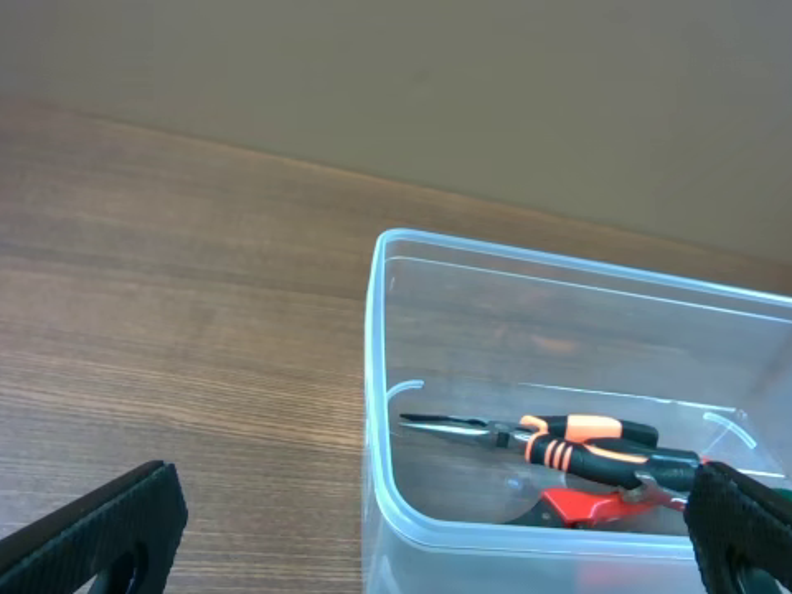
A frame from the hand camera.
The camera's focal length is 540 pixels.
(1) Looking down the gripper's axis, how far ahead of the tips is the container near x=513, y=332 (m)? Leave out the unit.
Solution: 0.230
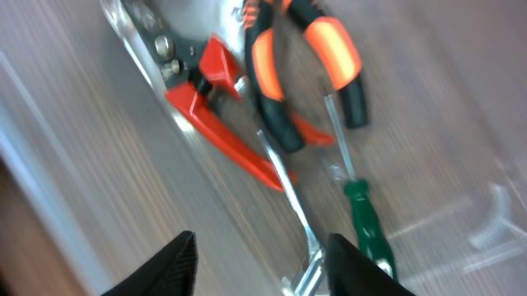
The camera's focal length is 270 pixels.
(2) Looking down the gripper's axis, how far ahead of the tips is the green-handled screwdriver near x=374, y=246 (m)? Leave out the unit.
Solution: 0.045
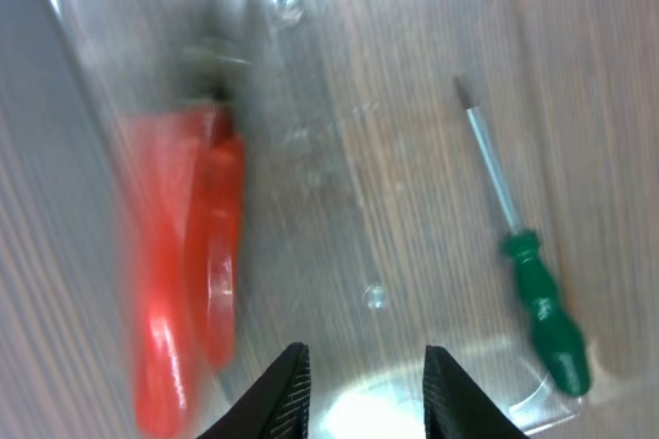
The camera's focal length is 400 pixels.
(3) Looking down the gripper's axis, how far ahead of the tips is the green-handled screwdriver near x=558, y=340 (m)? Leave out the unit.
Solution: 0.065
